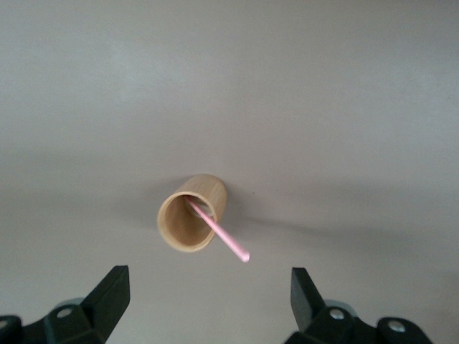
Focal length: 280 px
- fingertips → the tan cup near (183,229): 0.26 m
- the pink chopstick near (239,251) distance from fingertips: 0.13 m
